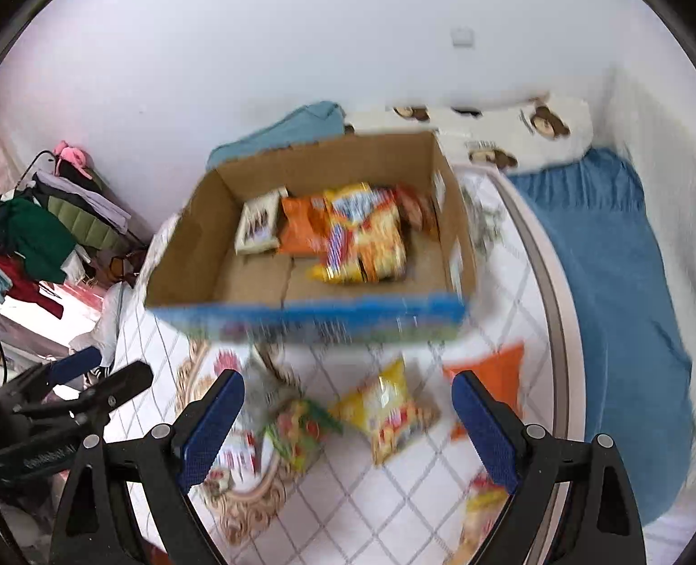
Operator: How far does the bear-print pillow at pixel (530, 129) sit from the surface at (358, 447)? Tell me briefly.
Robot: I get 1070mm.
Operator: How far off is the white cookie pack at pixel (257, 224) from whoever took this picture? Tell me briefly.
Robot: The white cookie pack at pixel (257, 224) sits about 380mm away.
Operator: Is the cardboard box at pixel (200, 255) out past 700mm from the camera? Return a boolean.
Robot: false
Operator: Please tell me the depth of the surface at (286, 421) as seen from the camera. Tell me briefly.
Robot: About 278mm from the camera.
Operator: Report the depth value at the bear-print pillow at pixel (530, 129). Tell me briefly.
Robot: 722mm or so.
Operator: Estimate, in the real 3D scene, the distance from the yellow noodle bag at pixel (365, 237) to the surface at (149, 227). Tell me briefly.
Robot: 2186mm or so.
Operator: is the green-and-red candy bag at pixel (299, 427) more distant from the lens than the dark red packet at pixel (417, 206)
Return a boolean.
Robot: false
